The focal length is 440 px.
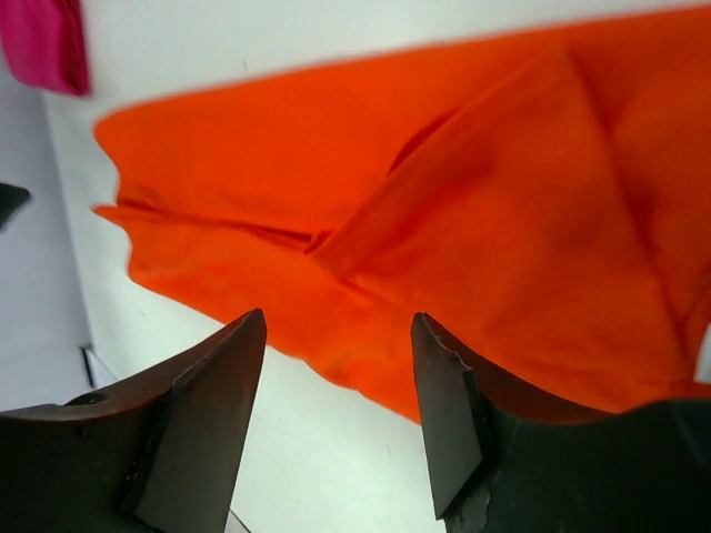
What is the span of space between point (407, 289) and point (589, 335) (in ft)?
0.31

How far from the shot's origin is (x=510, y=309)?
21.6cm

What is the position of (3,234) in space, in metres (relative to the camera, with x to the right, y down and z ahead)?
(-0.560, -0.061, 0.684)

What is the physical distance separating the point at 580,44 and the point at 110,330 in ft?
2.52

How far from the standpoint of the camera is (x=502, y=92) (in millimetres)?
183

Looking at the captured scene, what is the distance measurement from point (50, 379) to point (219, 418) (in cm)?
93.5

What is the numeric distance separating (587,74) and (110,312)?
2.395 ft

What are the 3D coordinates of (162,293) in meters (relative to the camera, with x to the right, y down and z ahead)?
(-0.215, 0.023, 0.482)

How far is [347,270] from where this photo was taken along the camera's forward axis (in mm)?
249

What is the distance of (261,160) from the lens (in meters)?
0.32

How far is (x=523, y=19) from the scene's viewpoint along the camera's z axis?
7.33 inches

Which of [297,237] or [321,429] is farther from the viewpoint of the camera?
[321,429]

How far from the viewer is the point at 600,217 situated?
179mm

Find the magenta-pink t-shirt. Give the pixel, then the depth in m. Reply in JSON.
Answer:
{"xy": [44, 44], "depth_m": 0.493}

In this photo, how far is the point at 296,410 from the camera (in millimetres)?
396

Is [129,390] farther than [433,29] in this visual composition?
No

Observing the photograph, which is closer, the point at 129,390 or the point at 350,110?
the point at 129,390

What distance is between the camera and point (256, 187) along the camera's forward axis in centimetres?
33.0
